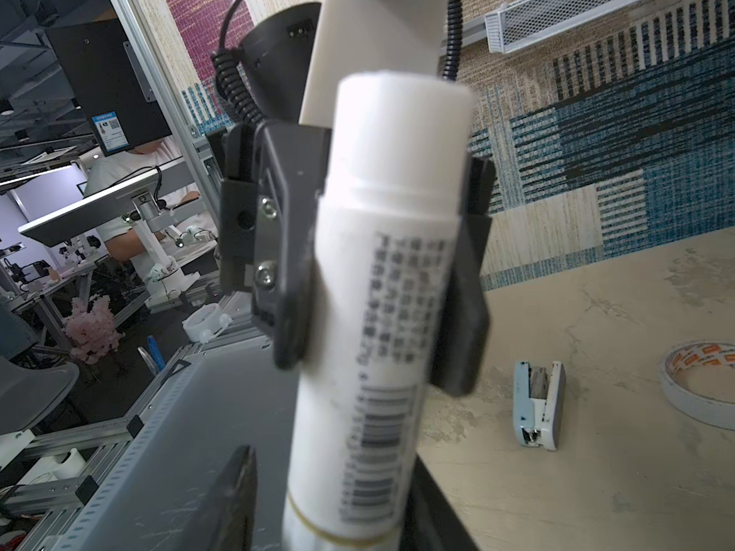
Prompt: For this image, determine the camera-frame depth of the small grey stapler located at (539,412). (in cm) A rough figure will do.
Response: It's 41 centimeters away.

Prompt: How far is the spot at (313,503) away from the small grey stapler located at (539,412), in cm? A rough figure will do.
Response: Around 40 centimeters.

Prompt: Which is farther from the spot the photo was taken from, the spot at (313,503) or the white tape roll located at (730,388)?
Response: It would be the white tape roll located at (730,388).

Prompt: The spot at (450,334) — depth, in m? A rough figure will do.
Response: Close to 0.07 meters.

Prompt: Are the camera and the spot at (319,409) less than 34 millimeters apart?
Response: No

